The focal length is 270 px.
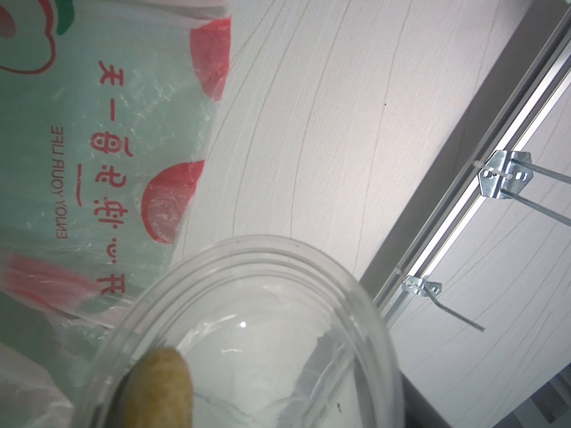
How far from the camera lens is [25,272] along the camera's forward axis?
5.54 inches

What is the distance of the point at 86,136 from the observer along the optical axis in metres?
0.137

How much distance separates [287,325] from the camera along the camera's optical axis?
0.094m

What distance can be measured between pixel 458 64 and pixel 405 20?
0.089 m

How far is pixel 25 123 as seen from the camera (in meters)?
0.125

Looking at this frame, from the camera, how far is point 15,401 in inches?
5.02

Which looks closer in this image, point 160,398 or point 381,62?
point 160,398

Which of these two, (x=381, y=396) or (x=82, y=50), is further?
(x=82, y=50)

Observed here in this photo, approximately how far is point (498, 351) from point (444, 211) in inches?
12.23

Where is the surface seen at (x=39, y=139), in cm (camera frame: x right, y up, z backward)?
(-13.3, 3.7, -13.0)

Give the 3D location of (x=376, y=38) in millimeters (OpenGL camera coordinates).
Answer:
(117, 216, -357)

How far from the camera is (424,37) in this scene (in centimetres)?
35.7

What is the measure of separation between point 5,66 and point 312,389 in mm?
189

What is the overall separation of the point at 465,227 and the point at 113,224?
0.417 m

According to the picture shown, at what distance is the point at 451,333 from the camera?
0.510 metres

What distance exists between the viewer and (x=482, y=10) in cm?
34.7

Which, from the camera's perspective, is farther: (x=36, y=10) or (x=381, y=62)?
(x=381, y=62)

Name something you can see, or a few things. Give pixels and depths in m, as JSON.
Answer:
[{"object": "bag", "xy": [41, 106], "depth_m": 0.125}]
